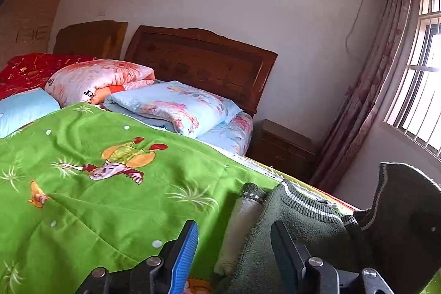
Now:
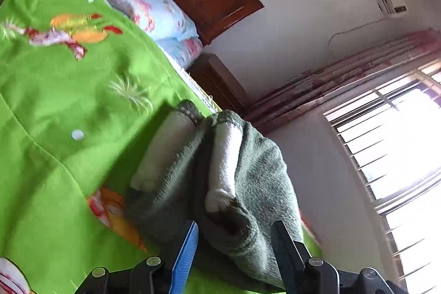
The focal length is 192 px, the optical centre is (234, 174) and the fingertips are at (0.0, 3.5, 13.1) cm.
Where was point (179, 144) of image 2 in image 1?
[247, 228]
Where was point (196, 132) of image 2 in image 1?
[263, 209]
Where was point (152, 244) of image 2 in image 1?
out of view
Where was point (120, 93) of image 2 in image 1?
[185, 200]
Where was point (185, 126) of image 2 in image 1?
[251, 207]
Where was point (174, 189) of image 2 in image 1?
[249, 267]
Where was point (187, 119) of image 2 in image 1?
[251, 201]
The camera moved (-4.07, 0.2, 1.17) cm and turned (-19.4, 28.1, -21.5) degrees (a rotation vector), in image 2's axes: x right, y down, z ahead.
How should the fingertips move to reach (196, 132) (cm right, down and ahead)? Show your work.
Same point in image 1: (263, 209)
Lens distortion: small
Without the rotation = (263, 209) rotated by (19.4, -28.1, 21.5) degrees = (164, 134)
Disparity in x = 164 - 196 = -32 px
Pixels from centre = 164 - 234 = -70 px
Depth = (focal length * move right - pixels from centre * move ahead) / disparity = (192 * (-4.07) - (-70) * 1.17) / (-32) = (-781.44 - (-81.9)) / (-32) = -699.54 / (-32) = 21.9 cm
Right of the camera ~ -4.5 cm
Down from the camera ~ -4.8 cm
From the fingertips = (right, down, depth) - fingertips = (-4.5, -4.8, 21.9) - (0.0, 3.5, 13.1) = (-4.5, -8.3, 8.8) cm
If I closed now, would that point be between the fingertips? no
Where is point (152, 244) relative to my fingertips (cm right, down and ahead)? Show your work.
Same point in image 1: out of view, so can't triangulate
Depth ~ 14.9 cm
Right of the camera ~ -7.2 cm
Down from the camera ~ 6.2 cm
From the fingertips = (right, down, depth) - fingertips = (-7.2, 6.2, 14.9) - (0.0, 3.5, 13.1) = (-7.2, 2.7, 1.8) cm
If I closed now, would that point be between the fingertips? no
